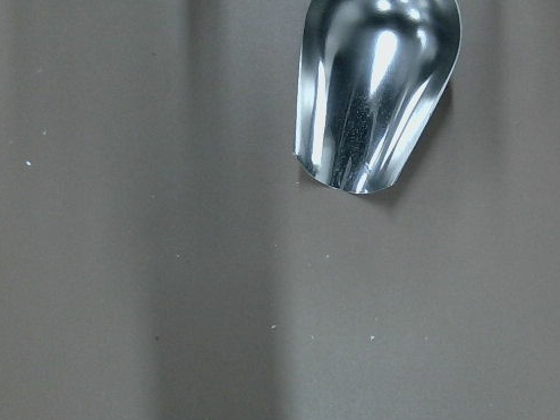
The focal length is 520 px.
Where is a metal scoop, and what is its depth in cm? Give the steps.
Position in the image: (381, 42)
Endpoints: (301, 57), (448, 78)
Span in pixels = sqrt((448 - 301)^2 + (78 - 57)^2) = 148 px
Real span ≈ 9.3 cm
Distance = focal length * real span / span in pixels = 520 * 9.3 / 148 = 32.7 cm
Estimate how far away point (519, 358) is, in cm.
35.4
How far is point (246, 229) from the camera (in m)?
0.354
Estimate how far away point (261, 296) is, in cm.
35.4
